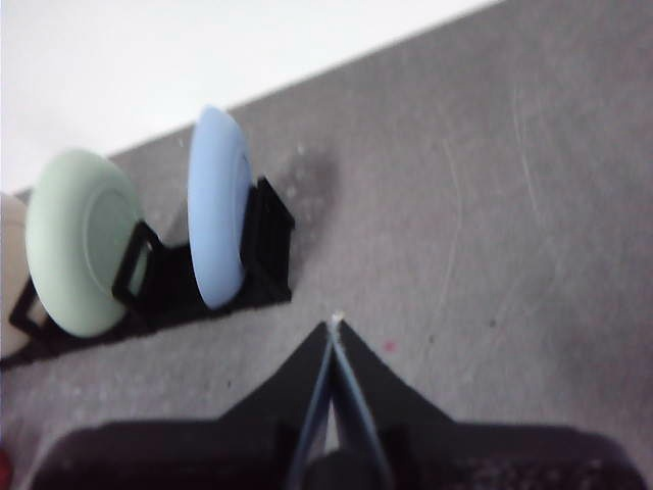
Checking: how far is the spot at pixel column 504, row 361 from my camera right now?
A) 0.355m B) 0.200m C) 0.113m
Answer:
A
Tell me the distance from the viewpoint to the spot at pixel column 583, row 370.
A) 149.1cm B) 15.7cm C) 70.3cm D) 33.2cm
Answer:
D
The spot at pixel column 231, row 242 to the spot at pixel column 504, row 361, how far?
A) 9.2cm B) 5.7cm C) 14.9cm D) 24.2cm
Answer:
D
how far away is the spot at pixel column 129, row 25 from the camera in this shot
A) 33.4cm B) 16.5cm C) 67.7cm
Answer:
C
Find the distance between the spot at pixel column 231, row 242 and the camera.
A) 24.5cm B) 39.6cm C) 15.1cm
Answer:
B
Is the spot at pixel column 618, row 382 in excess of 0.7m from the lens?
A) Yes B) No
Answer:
B
